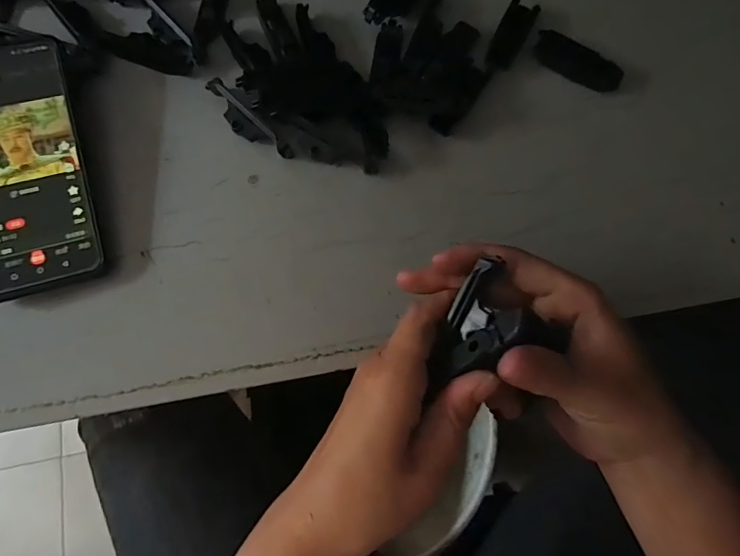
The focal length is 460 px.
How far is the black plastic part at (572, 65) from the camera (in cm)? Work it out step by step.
Opposite edges: (534, 43), (620, 85)
Actual span ≈ 7.0 cm
Span in pixels = √((620 − 534)² + (85 − 43)²) = 96 px
Depth = focal length × actual span / span in pixels = 460 × 7.0 / 96 = 33.5 cm
